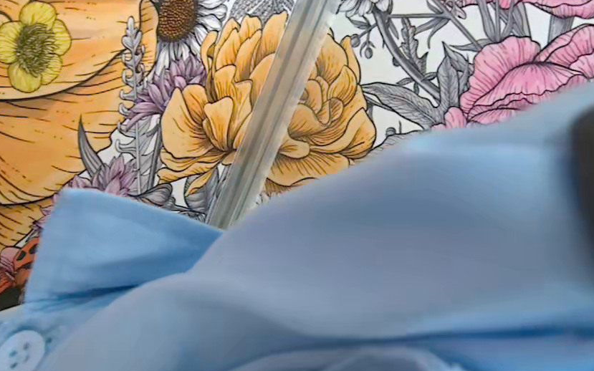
* **more distant: the point at (294, 76) or the point at (13, 117):** point at (294, 76)
* **nearer of the point at (88, 170) and the point at (238, 26):** point at (88, 170)
* **the point at (8, 280) depth value (inches):** 19
